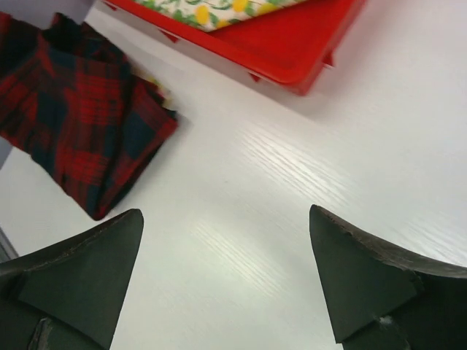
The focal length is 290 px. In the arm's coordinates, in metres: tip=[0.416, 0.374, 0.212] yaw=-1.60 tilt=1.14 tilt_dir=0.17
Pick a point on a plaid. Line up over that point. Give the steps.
Plaid: pixel (91, 122)
Spot straight below the gripper: (294, 226)
Offset right in the picture ~ -0.208 m
Offset up in the picture ~ 0.120 m
Picture right, in the arm's axes = (cos(yaw), sin(yaw)) = (cos(-1.60), sin(-1.60)) = (-0.029, -1.000)
Picture up, in the arm's axes = (-sin(yaw), cos(yaw)) = (1.000, -0.029)
Move = offset right * picture right + offset up * picture up = -0.208 * (-0.029, -1.000) + 0.120 * (1.000, -0.029) = (0.126, 0.205) m
New position = tip + move = (0.416, 0.374) + (0.126, 0.205) = (0.542, 0.579) m
Length of the move = sqrt(0.126**2 + 0.205**2) = 0.241 m
Already lined up (within 0.02 m)? 0.241 >= 0.02, so no
